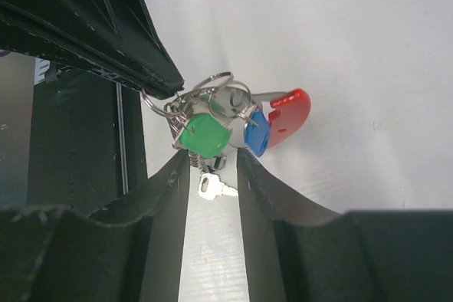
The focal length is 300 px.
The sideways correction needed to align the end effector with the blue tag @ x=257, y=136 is 2.6 cm right.
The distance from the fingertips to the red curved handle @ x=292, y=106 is 5.4 cm.
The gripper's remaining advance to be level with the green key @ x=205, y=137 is 1.3 cm.
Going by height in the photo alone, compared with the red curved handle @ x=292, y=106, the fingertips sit lower.
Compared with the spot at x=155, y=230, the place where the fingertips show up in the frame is higher.
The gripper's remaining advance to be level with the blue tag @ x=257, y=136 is 2.1 cm.
